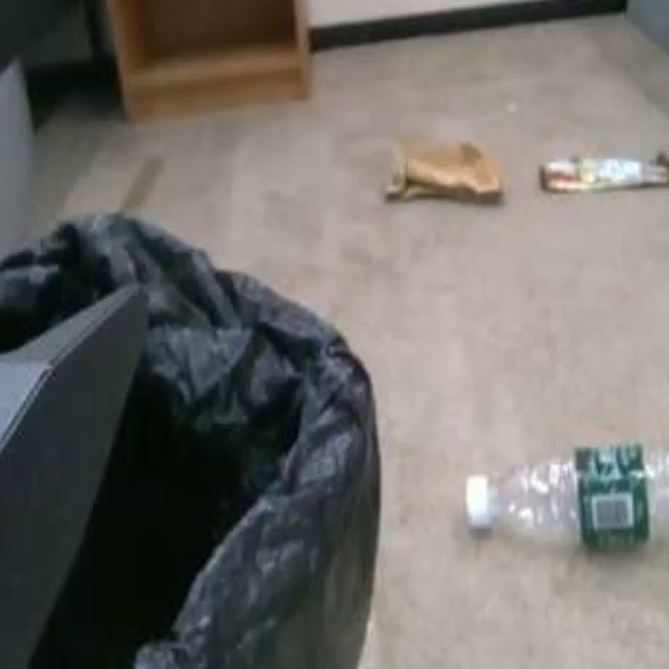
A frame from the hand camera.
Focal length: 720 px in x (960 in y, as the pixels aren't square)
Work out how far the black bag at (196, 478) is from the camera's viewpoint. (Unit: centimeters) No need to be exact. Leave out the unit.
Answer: 35
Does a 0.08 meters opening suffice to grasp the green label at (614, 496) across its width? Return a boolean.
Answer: true
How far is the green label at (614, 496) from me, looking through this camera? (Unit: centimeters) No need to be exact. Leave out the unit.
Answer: 56
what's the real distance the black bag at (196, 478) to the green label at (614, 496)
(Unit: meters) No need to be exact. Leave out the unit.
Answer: 0.35
